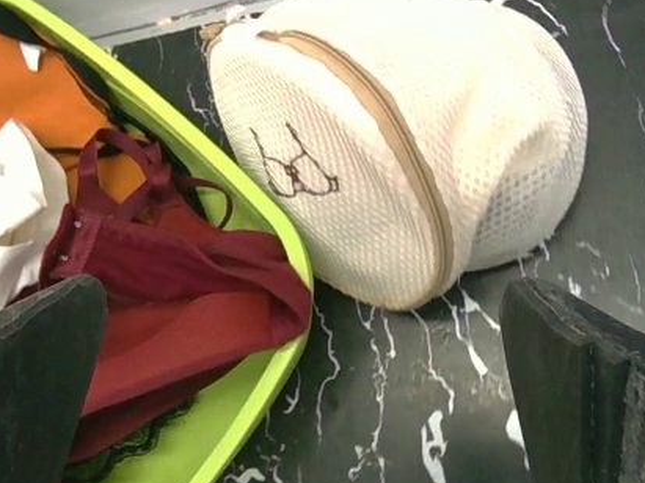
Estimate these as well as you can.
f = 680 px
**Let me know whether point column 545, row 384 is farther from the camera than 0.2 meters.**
No

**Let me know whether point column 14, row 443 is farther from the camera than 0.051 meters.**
Yes

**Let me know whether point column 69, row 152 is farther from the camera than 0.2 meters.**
Yes

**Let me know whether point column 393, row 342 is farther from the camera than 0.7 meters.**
No

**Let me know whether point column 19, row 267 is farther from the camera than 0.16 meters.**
Yes

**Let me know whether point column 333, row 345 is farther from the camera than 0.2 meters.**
Yes

